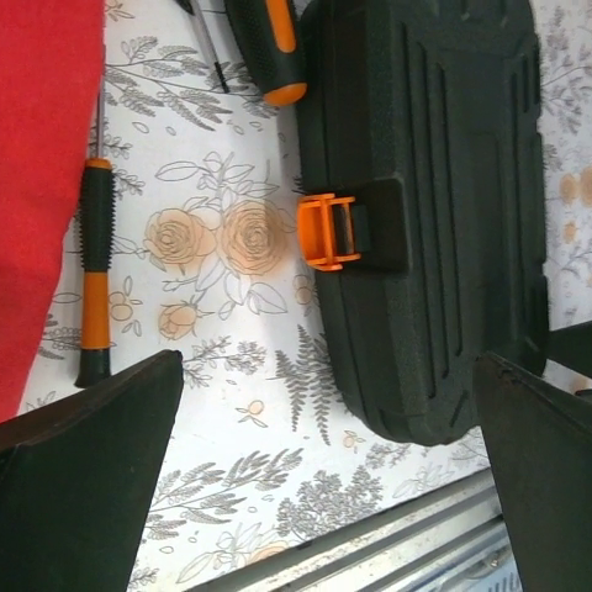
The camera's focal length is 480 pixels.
sideways move to the thicker screwdriver handle seen at 262,24 (centimeters; use signs: + is right): -3.0
fingertips to the thin screwdriver seen at 199,33 (centimeters): 17.2
the orange-and-black screwdriver seen at 96,191 sideways distance from gripper (centimeters; count right as positive): -9.3
L/R offset from the gripper to the red cloth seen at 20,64 (centimeters; positive means right): -10.3
the red cloth along-axis offset from fingertips (centimeters): 8.3
gap fingertips the orange latch (centimeters): 9.5
fingertips to the thicker screwdriver handle seen at 262,24 along approach axis (centimeters): 15.3
